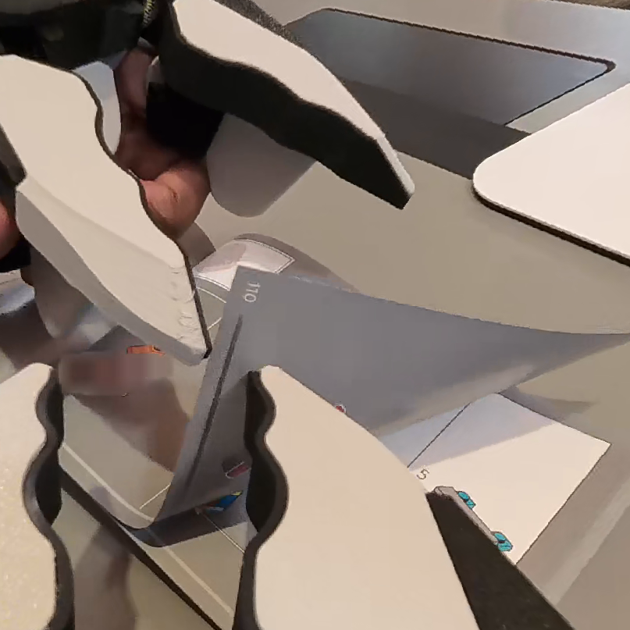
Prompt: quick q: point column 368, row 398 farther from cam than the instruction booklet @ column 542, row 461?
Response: No

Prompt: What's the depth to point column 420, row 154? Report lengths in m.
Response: 0.369

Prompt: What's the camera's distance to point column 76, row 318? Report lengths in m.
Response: 0.163

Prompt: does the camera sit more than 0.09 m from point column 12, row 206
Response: Yes

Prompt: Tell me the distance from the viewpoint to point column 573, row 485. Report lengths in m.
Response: 0.201

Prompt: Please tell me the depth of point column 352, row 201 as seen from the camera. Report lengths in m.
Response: 0.340

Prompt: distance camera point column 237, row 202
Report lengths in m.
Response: 0.236

